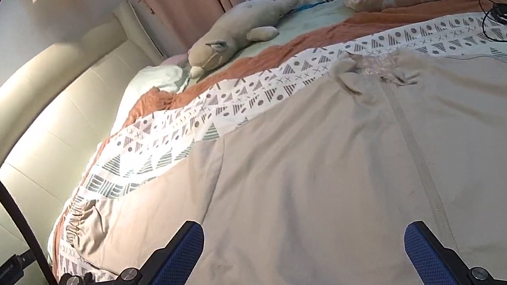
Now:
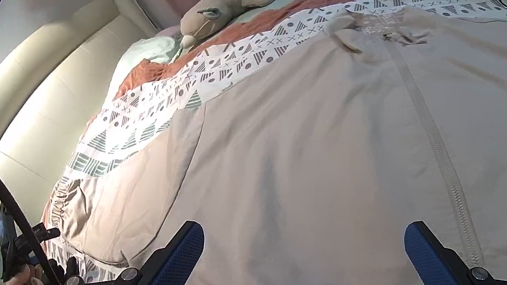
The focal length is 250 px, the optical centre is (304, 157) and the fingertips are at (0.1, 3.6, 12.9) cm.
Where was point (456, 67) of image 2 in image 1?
[442, 104]
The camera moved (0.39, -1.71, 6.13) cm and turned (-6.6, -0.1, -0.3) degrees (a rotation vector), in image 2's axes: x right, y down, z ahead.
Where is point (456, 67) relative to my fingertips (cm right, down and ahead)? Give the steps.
Match in image 1: (442, 104)
Lens distortion: too large to triangulate
Depth by eye ≈ 24.7 cm
Right of the camera ≈ 18.4 cm
Down from the camera ≈ -11.0 cm
From the fingertips = (right, down, depth) - fingertips = (18.4, -11.0, 24.7) - (0.1, 3.6, 12.9) = (18.3, -14.6, 11.8) cm
Would the fingertips close on that exact spot? no
